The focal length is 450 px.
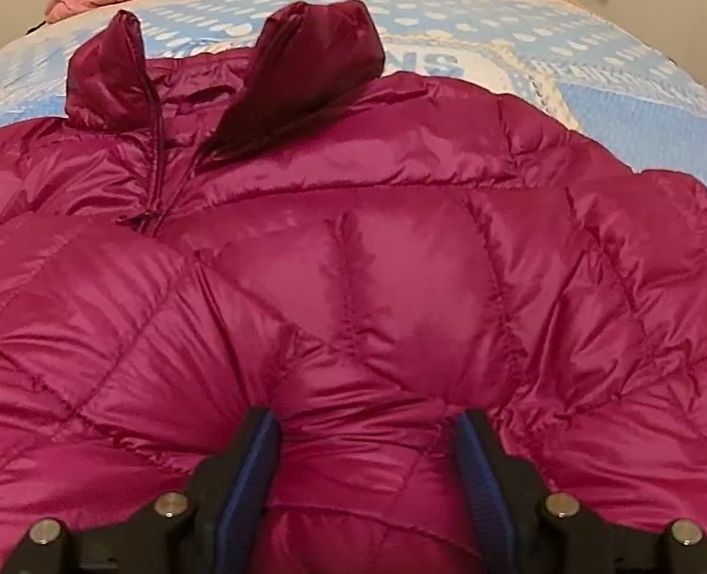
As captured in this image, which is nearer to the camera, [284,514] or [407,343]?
[284,514]

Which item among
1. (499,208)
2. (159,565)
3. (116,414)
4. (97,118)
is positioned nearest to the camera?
(159,565)

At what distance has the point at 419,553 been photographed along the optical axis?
0.08 metres

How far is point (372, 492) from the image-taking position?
0.316 feet

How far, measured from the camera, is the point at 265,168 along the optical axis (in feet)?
0.58

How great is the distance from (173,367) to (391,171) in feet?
0.36

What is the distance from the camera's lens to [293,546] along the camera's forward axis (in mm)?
85

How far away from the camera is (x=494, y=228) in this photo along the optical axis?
13.9 cm

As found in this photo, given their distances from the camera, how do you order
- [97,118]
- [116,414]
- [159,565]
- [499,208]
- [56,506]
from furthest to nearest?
[97,118], [499,208], [116,414], [56,506], [159,565]

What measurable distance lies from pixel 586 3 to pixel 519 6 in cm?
102.0

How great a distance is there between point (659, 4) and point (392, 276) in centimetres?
187.3

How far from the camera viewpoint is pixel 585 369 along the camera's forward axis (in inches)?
4.34

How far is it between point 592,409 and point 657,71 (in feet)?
1.80

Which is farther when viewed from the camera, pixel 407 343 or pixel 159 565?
pixel 407 343

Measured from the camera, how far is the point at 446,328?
0.388 feet

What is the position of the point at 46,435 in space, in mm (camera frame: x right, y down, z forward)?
(-79, 37, 89)

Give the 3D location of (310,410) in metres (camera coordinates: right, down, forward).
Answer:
(-0.011, 0.031, 0.110)

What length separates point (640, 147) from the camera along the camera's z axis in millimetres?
251

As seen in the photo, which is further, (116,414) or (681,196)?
(681,196)

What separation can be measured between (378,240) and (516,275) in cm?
4.4

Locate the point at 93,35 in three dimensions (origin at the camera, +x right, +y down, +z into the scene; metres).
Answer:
(-0.427, -0.419, 0.552)

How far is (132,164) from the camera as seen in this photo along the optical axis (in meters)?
0.19

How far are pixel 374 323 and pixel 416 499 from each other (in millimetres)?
48
